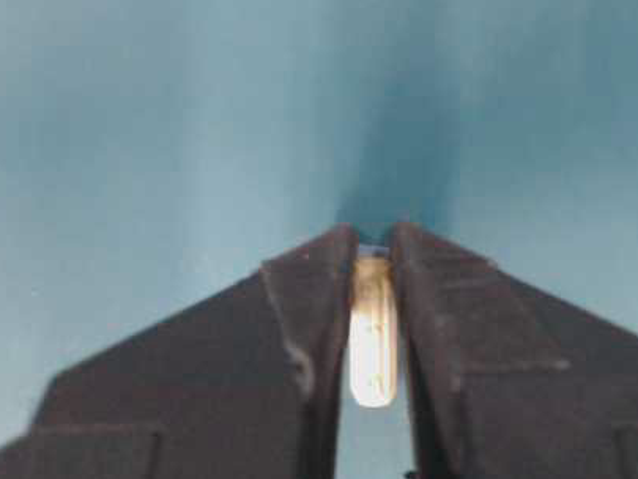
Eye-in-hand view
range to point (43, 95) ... 14.7 cm
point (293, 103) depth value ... 14.6 cm
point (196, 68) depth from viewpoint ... 14.5 cm
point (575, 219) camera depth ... 15.0 cm
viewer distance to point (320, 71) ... 14.4 cm
